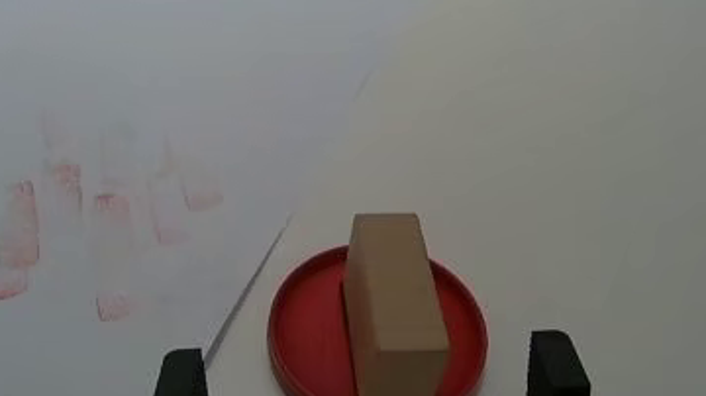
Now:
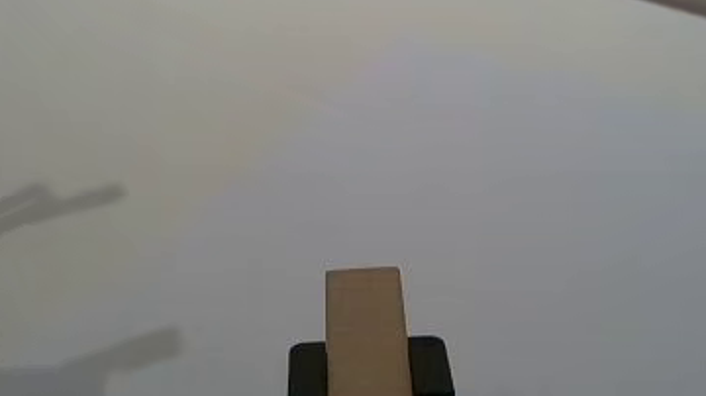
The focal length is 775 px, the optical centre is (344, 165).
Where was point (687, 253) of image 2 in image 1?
[293, 37]
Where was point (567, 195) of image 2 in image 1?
[202, 1]
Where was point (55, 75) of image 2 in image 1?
out of view
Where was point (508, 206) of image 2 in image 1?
[150, 11]
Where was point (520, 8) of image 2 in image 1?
out of view
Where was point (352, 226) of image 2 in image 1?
[5, 30]
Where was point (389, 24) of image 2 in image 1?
out of view
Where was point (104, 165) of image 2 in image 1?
out of view
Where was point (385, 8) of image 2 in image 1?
out of view
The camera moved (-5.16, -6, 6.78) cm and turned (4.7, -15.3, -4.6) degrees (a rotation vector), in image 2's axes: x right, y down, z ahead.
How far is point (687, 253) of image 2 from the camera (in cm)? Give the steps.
Same point in image 1: (293, 37)
Lens distortion: small
With the camera's turn undone = (293, 37) rotated by (-4.7, 15.3, 4.6) degrees = (510, 105)
Disparity in x = 510 − 687 = -177 px
Pixels from centre = 510 − 344 = 166 px
Depth = (focal length × move right − pixels from centre × move ahead) ÷ disparity = (775 × (-5.16) − 166 × 6.78) ÷ (-177) = (-3999 − 1125.48) ÷ (-177) = -5124.48 ÷ (-177) = 29.0 cm
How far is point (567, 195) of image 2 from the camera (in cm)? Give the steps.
Same point in image 1: (202, 1)
Lens distortion: small
With the camera's turn undone = (202, 1) rotated by (-4.7, 15.3, 4.6) degrees = (422, 66)
Disparity in x = 422 − 567 = -145 px
Pixels from centre = 422 − 344 = 78 px
Depth = (focal length × move right − pixels from centre × move ahead) ÷ disparity = (775 × (-5.16) − 78 × 6.78) ÷ (-145) = (-3999 − 528.84) ÷ (-145) = -4527.84 ÷ (-145) = 31.2 cm
